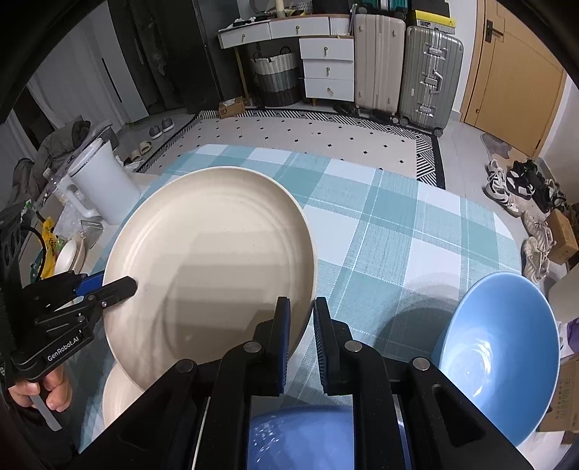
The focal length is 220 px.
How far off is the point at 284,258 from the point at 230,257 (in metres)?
0.046

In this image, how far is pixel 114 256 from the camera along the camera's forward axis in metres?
0.158

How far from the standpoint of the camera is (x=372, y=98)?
129.0cm

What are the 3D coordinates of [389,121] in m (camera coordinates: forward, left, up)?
(1.348, -0.658, 0.934)

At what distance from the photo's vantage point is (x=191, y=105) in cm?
181.3

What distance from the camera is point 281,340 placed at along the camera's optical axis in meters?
0.082

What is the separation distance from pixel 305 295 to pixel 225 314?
0.066 m

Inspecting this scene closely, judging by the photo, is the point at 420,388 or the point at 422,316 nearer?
the point at 420,388

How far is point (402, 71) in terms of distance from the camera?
1.025m

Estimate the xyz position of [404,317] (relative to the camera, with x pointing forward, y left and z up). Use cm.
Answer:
(22.5, -11.9, -7.9)

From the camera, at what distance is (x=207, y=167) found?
1.355 ft

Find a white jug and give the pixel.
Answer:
(105, 181)

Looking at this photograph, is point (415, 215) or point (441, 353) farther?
point (415, 215)

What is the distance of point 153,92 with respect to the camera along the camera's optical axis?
5.945ft

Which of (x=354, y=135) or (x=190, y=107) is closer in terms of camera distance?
(x=354, y=135)

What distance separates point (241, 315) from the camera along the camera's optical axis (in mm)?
158

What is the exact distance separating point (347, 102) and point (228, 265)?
5.742 ft

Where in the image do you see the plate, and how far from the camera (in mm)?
[210, 268], 176 mm

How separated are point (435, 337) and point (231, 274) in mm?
231
